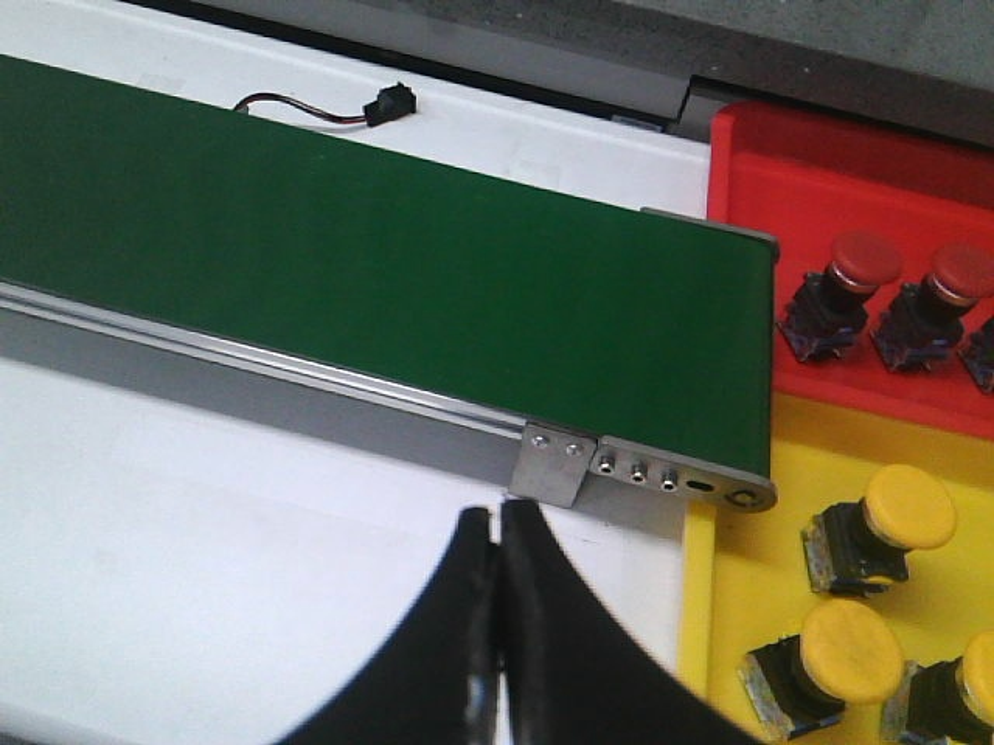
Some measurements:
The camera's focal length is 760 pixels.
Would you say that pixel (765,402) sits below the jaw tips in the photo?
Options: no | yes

no

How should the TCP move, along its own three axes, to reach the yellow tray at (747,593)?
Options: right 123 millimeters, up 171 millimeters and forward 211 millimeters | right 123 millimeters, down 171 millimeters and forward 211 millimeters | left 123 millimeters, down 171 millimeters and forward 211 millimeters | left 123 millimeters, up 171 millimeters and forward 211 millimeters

right 123 millimeters, down 171 millimeters and forward 211 millimeters

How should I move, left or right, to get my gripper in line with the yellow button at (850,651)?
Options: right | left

right

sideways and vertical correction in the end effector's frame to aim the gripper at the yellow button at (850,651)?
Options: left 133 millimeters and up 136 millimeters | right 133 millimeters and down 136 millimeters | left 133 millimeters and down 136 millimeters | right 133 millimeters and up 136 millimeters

right 133 millimeters and down 136 millimeters

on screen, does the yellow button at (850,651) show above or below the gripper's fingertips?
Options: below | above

below

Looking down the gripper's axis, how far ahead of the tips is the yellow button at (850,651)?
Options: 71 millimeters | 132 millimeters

132 millimeters

